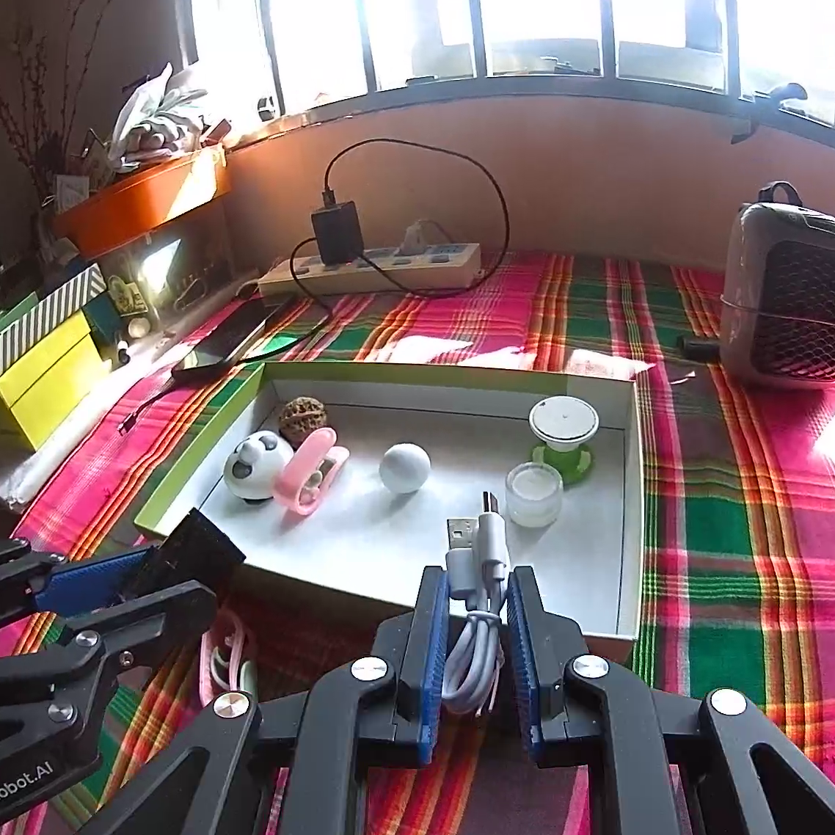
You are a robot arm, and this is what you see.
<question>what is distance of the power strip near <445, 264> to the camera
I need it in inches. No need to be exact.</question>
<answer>16 in</answer>
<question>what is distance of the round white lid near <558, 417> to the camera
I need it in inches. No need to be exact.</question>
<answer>9 in</answer>
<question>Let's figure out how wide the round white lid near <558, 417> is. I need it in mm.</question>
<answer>34 mm</answer>
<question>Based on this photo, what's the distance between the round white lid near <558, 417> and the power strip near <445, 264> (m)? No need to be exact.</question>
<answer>0.27 m</answer>
